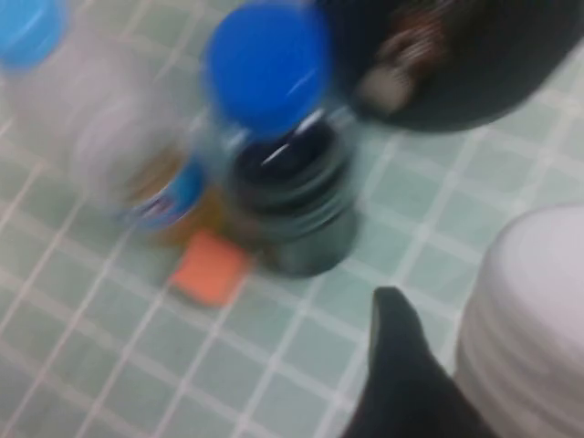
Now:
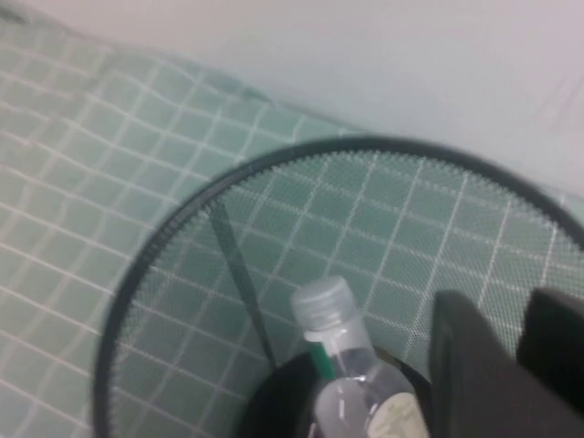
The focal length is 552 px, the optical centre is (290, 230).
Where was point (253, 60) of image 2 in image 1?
out of view
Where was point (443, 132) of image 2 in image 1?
out of view
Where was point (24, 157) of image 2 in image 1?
out of view
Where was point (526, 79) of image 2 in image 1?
out of view
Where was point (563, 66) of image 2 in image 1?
out of view
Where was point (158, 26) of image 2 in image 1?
out of view
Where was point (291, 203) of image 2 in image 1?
out of view
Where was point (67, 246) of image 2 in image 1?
out of view
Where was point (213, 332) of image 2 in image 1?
out of view
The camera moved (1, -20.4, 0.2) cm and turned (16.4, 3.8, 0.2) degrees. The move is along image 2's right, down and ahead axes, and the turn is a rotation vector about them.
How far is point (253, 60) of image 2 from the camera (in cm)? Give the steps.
In image 1: out of view, so can't triangulate
Estimated depth ≈ 60.6 cm
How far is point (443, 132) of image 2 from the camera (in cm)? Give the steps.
In image 1: out of view, so can't triangulate
Estimated depth ≈ 57.0 cm
